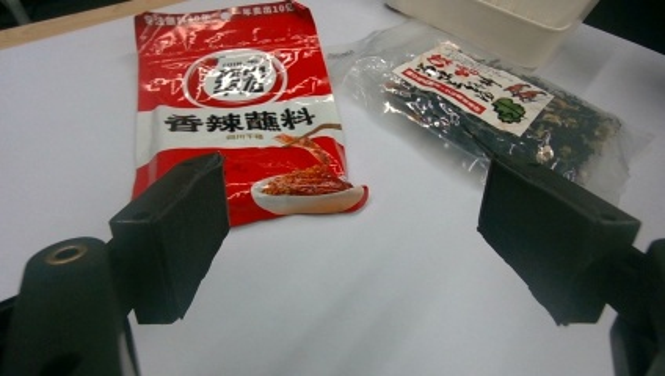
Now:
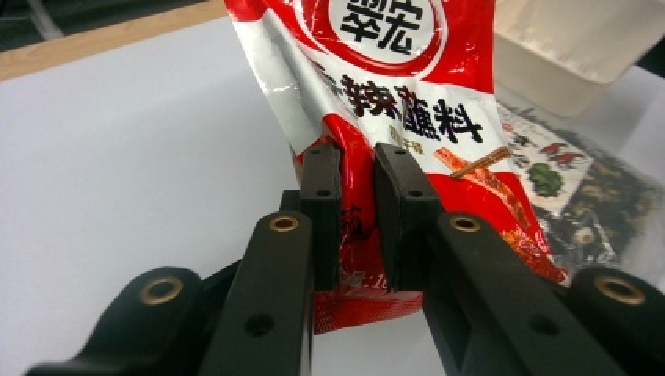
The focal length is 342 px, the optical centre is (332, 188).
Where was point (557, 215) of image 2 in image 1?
[519, 135]
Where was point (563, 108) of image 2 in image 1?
[527, 60]
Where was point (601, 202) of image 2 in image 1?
[560, 127]
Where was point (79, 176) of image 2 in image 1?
[76, 123]
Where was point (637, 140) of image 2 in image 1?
[597, 87]
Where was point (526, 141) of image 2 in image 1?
[491, 82]
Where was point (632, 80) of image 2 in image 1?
[592, 40]
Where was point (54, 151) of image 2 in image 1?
[52, 104]
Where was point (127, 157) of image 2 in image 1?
[121, 107]
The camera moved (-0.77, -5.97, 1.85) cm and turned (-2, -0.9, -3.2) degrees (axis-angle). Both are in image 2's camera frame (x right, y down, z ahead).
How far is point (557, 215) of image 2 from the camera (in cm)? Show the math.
In image 1: (519, 135)
Lens distortion: small
Without the rotation = (519, 135) rotated by (2, 0.9, 3.2) degrees = (530, 133)
Disparity in y = 133 - 215 = -82 px
Pixels from centre = 133 - 188 = -55 px
Depth = (focal length * move down - pixels from centre * move ahead) / disparity = (342 * (-5.97) - (-55) * 1.85) / (-82) = (-2041.74 - (-101.75)) / (-82) = -1939.99 / (-82) = 23.7 cm
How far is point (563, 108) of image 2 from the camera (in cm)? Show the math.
In image 1: (527, 60)
Lens distortion: small
Without the rotation = (527, 60) rotated by (2, 0.9, 3.2) degrees = (544, 56)
Disparity in y = 56 - 108 = -52 px
Pixels from centre = 56 - 188 = -132 px
Depth = (focal length * move down - pixels from centre * move ahead) / disparity = (342 * (-5.97) - (-132) * 1.85) / (-52) = (-2041.74 - (-244.2)) / (-52) = -1797.54 / (-52) = 34.6 cm
